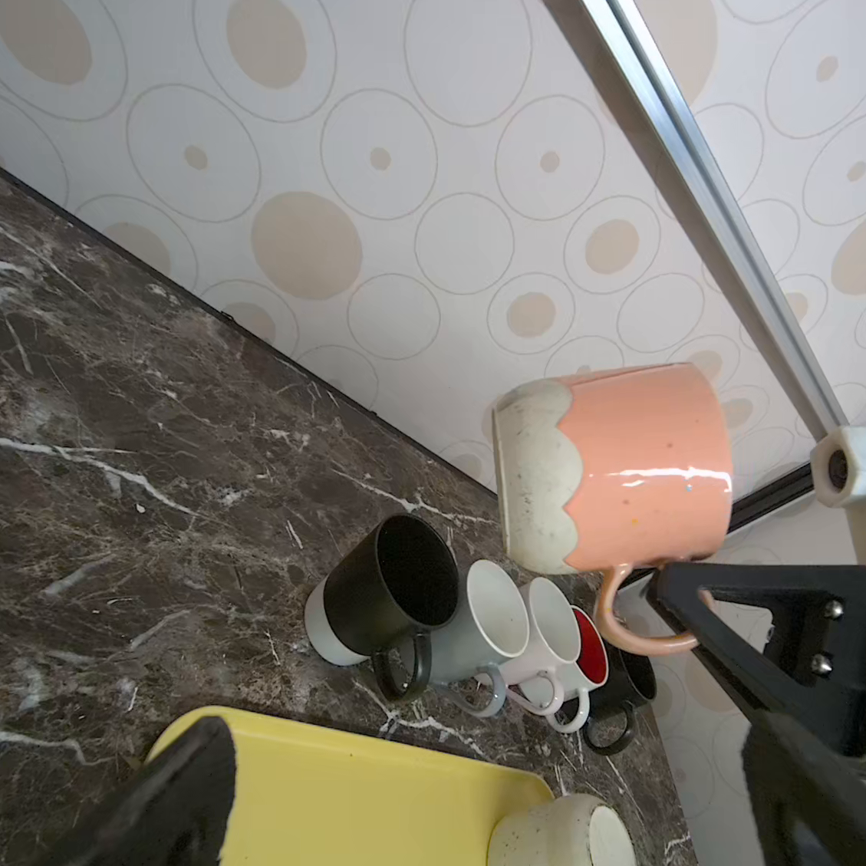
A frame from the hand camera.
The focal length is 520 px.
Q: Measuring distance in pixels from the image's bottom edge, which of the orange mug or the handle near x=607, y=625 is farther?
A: the orange mug
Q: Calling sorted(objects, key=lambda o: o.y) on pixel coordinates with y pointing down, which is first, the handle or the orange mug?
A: the orange mug
